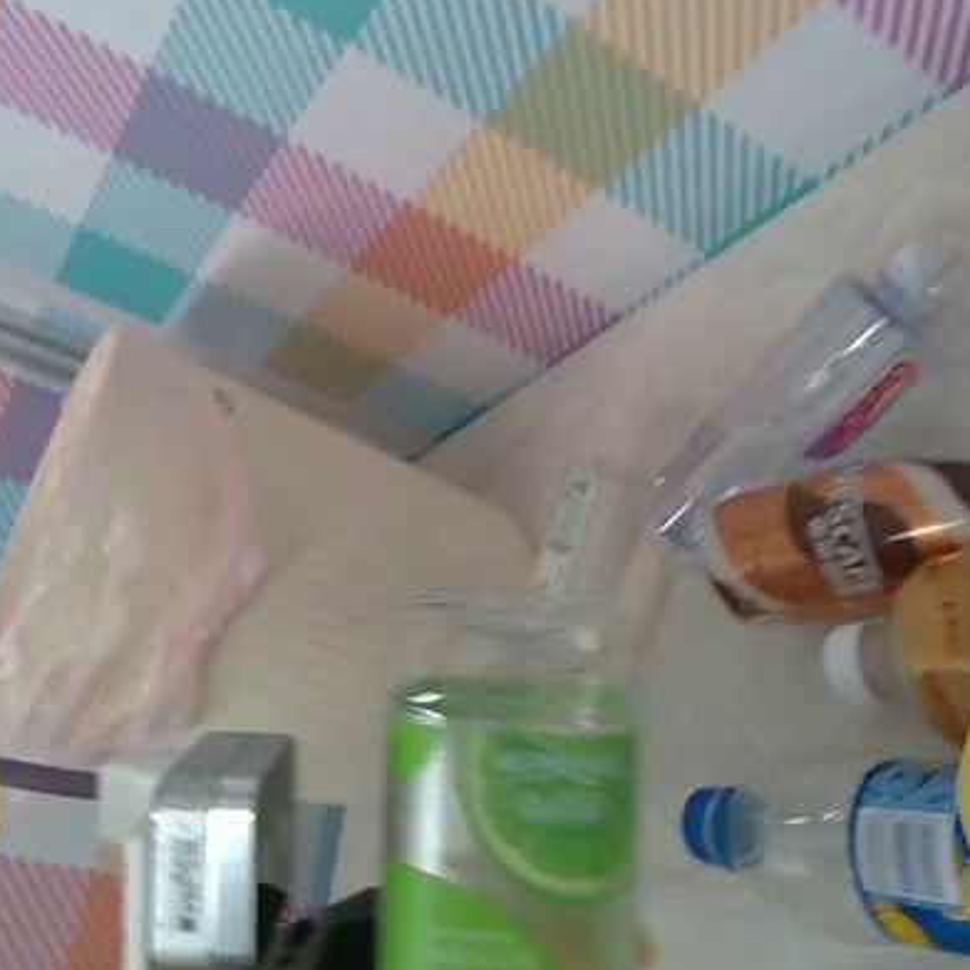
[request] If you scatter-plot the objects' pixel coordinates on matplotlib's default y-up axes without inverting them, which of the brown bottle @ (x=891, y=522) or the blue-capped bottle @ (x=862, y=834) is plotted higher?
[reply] The blue-capped bottle.
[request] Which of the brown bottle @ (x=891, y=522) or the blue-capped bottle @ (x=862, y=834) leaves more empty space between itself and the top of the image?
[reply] The blue-capped bottle.
